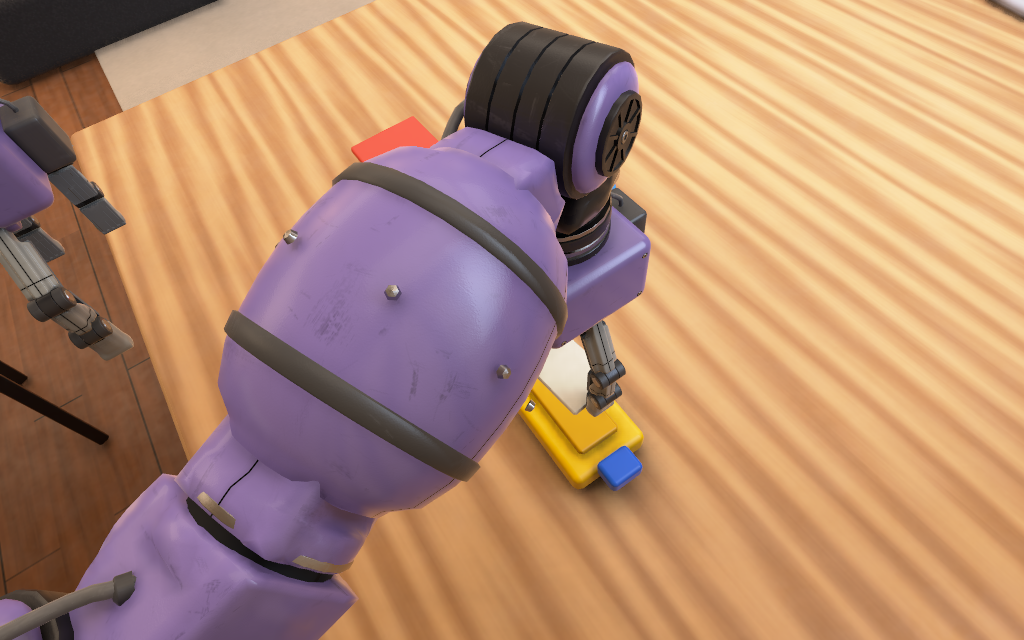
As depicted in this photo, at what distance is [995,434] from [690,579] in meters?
0.351

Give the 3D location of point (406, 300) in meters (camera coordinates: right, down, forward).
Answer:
(-0.036, -0.007, 0.197)

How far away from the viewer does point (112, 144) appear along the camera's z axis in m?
1.005

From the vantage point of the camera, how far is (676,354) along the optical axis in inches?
26.53

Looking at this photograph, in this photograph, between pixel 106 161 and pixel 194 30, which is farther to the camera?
pixel 194 30

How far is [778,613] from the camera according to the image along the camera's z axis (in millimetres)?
521

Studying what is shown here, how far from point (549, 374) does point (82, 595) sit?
1.142ft

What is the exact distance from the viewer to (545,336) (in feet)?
0.773

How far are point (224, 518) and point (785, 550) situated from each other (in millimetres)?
522

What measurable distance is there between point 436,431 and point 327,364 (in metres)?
0.044

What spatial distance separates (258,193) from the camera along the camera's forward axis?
0.898 m

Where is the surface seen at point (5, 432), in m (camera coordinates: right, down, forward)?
(-1.379, 0.306, 1.575)

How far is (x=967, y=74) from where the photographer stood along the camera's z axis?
2.908 feet

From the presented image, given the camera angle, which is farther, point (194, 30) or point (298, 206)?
point (194, 30)

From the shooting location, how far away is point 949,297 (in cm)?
67.9

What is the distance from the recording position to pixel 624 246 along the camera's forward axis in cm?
34.1

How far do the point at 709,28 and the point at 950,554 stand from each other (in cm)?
87.7

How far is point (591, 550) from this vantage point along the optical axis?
56.6 centimetres

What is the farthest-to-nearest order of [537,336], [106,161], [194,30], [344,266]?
[194,30]
[106,161]
[537,336]
[344,266]

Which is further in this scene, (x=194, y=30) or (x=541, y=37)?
(x=194, y=30)

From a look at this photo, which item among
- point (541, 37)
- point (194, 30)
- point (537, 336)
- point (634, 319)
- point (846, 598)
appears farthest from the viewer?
point (194, 30)

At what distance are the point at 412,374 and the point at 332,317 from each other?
0.033m

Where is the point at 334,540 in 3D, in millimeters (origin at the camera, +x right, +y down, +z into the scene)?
(-66, 82, 214)
